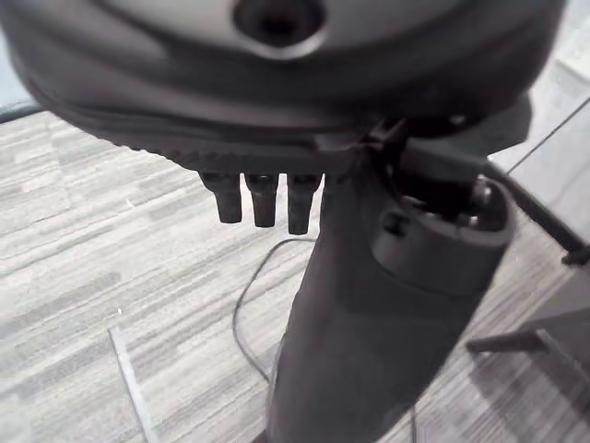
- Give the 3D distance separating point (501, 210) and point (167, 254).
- roughly 0.717 meters
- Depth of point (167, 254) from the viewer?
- roughly 0.680 meters
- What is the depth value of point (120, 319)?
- roughly 0.594 meters
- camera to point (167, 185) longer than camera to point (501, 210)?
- yes
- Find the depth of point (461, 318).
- roughly 0.072 meters
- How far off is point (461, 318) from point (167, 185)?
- roughly 0.824 meters
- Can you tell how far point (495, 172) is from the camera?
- roughly 0.856 meters
